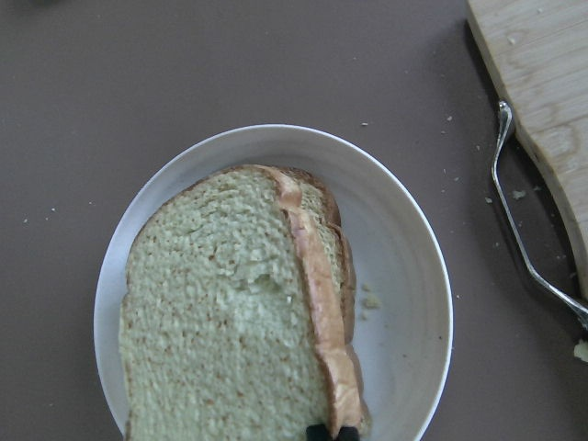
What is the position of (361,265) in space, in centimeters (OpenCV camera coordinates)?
(3.6, 2.5, 22.9)

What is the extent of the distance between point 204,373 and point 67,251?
0.643ft

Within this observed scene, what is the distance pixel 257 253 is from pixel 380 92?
0.135 m

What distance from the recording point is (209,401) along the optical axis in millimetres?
161

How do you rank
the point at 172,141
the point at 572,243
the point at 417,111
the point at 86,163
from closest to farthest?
the point at 572,243
the point at 417,111
the point at 172,141
the point at 86,163

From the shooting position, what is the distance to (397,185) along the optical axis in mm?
205

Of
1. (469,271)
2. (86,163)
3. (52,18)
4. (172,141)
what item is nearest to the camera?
(469,271)

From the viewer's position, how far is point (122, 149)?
306mm

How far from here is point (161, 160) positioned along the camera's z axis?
292 millimetres

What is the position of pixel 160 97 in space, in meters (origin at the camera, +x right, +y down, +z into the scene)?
(-0.096, -0.086, 0.302)

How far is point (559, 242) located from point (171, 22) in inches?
11.35

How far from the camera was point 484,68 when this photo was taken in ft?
0.749

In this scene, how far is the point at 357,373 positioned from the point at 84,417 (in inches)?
7.33

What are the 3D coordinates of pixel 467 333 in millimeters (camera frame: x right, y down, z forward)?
(85, 56, 209)

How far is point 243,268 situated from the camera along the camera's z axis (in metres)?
0.166

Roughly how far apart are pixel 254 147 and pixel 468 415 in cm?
17.8

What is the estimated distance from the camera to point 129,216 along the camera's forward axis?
260mm

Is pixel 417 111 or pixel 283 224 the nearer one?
pixel 283 224

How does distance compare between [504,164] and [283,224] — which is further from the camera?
[504,164]

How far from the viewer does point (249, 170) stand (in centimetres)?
18.2

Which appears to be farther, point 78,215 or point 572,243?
point 78,215

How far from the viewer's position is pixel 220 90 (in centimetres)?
28.6

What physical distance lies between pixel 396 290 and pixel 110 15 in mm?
303
